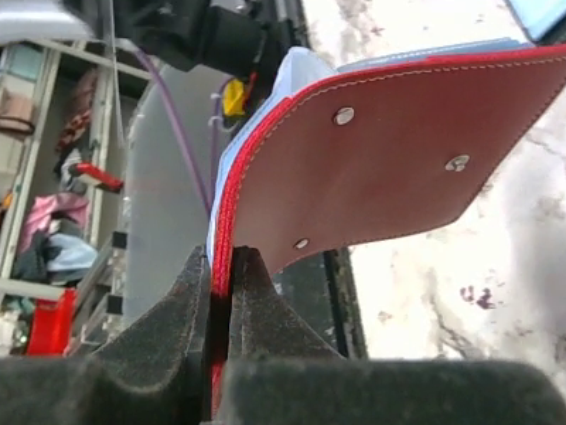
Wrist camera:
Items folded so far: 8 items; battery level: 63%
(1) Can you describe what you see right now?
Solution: My dark gripper has hold of a bendy reddish-brown sheet with bright red edging and round metal studs, above a pale mottled surface, with cluttered shelves off to the left.
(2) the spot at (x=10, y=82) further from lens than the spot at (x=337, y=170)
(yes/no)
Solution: Yes
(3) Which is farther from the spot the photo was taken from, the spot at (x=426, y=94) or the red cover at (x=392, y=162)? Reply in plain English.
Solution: Probably the red cover at (x=392, y=162).
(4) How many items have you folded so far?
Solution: I have folded 8 items so far.
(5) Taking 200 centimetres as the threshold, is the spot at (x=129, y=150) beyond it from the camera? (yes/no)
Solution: No
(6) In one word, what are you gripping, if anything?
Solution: Sheet
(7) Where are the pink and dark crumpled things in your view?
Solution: On the shelves at left
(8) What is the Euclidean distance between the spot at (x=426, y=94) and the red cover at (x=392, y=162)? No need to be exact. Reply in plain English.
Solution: Close to 3 centimetres.
